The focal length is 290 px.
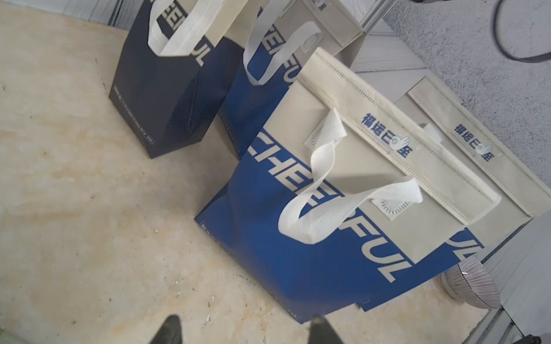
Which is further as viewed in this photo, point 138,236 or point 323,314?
point 323,314

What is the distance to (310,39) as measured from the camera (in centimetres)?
39.5

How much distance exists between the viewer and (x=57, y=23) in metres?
0.406

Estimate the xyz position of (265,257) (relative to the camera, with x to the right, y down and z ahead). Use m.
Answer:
(-0.014, 0.092, 0.338)

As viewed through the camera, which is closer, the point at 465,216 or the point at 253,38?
the point at 465,216

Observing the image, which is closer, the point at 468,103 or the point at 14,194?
the point at 14,194

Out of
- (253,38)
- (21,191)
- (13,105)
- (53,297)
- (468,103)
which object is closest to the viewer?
(53,297)

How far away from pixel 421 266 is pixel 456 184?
0.575 feet

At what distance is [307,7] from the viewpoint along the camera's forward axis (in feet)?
1.332

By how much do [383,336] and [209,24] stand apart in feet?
1.551

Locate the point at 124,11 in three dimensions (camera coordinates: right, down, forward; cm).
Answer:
(-27.8, -27.5, 48.9)

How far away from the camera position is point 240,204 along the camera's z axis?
31.2cm

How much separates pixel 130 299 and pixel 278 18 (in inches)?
15.21

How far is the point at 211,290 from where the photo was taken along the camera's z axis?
1.120ft

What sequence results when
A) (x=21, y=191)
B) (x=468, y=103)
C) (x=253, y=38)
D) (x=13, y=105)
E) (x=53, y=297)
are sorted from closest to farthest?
(x=53, y=297) < (x=21, y=191) < (x=13, y=105) < (x=253, y=38) < (x=468, y=103)

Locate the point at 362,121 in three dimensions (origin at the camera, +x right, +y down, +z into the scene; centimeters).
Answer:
(7.2, -4.1, 26.1)

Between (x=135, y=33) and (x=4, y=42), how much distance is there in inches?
7.66

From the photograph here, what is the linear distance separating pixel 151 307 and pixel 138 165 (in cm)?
16.6

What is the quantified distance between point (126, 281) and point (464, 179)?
1.072 feet

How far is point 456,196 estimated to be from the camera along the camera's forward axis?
27.1 cm

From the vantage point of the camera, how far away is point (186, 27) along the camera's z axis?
28.2cm

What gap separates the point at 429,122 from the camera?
389 millimetres

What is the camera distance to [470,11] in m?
0.730
